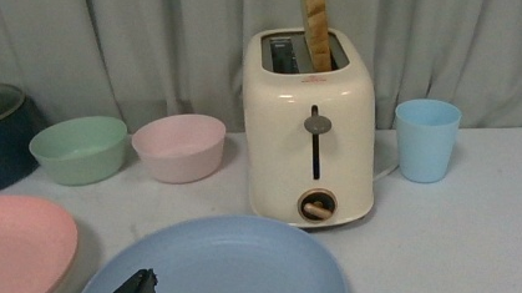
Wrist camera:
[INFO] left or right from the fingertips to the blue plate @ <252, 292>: Left
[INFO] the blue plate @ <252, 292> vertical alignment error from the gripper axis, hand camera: Down 0.259 metres
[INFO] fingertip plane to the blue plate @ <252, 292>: 0.254 metres
